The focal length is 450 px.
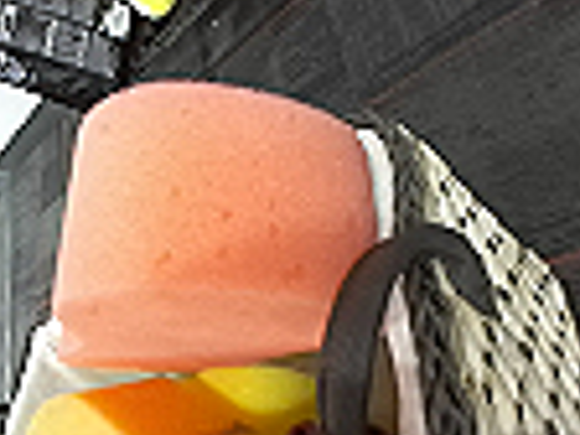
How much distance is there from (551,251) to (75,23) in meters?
0.813

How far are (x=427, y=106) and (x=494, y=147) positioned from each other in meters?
0.121

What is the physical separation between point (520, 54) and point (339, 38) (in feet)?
1.009

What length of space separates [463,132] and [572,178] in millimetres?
147

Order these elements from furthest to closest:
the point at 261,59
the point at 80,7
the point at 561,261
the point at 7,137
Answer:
the point at 7,137 > the point at 261,59 > the point at 80,7 > the point at 561,261

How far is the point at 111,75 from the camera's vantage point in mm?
814

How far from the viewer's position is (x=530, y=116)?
0.595 metres

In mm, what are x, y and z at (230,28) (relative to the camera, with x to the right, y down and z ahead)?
(-135, -423, 1011)

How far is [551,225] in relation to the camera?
560 mm

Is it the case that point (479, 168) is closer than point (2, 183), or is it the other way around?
point (479, 168)

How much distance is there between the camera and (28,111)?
1.455 meters

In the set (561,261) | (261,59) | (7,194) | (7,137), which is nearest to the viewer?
(561,261)

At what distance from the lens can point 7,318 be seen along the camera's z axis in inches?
62.86

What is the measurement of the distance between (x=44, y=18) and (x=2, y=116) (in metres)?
0.862

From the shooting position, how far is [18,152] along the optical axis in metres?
1.657

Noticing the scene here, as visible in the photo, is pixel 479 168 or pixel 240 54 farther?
pixel 240 54

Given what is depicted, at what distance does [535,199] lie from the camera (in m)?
0.576

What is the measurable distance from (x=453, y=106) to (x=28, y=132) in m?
1.492

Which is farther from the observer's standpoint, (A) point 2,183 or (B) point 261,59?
(A) point 2,183

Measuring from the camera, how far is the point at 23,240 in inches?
63.79

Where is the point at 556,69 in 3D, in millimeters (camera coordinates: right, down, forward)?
(326, -181, 586)

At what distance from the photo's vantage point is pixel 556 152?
57.0 centimetres

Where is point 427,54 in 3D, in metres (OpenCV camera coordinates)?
(0.204, -0.244, 0.701)
